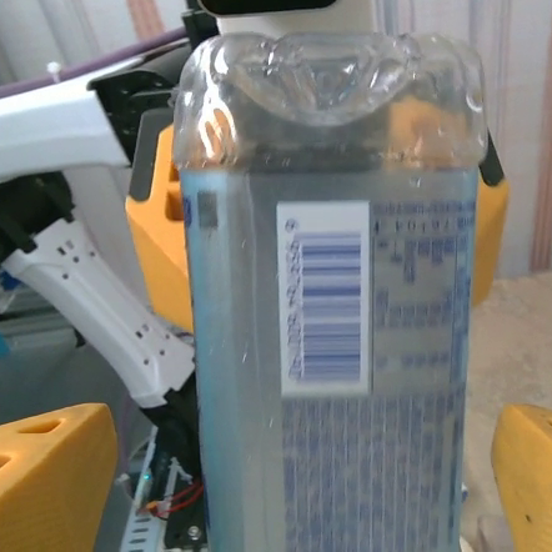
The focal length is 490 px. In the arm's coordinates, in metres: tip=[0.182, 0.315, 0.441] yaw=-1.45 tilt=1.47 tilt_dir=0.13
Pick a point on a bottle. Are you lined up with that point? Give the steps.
Bottle: pixel (330, 149)
Going straight down, the gripper lands at: (304, 426)
Error right in the image ≈ 0.011 m
Error up in the image ≈ 0.010 m
Image right, in the arm's axes = (cos(yaw), sin(yaw)) = (cos(-1.45), sin(-1.45)) = (0.121, -0.993)
Image up, in the arm's axes = (-sin(yaw), cos(yaw)) = (0.993, 0.121)
Move = error right × image right + error up × image up = 0.011 × (0.121, -0.993) + 0.010 × (0.993, 0.121) = (0.011, -0.010) m
New position = tip + move = (0.182, 0.315) + (0.011, -0.010) = (0.193, 0.305) m
Length of the move = √(0.011² + (-0.010)²) = 0.015 m
Lined up (within 0.02 m)? 0.015 < 0.02, so yes
